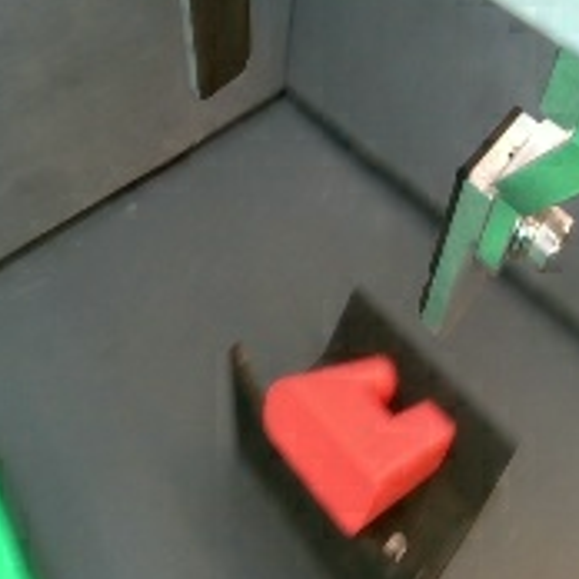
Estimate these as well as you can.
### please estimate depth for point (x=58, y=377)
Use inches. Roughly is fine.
Approx. 14 inches

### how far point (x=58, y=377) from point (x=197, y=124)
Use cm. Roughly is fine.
Approx. 21 centimeters

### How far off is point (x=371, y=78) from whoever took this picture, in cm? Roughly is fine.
Approx. 47 centimeters

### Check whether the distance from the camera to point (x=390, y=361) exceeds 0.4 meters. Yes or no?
No

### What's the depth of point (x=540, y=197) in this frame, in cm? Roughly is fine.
Approx. 10 centimeters

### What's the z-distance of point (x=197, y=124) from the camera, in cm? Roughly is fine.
Approx. 47 centimeters

